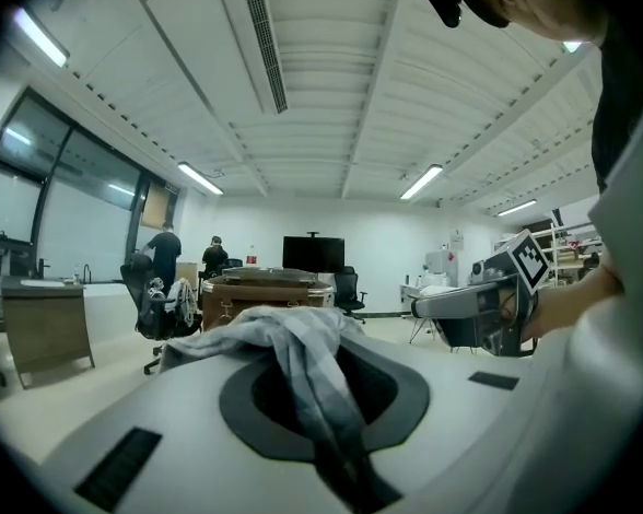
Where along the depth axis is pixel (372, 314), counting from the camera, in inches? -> 140.6
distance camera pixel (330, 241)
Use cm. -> 326.8
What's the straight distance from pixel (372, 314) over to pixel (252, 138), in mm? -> 4088
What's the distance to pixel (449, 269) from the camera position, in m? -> 3.107
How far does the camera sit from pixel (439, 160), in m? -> 2.224
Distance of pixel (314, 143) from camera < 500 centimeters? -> yes
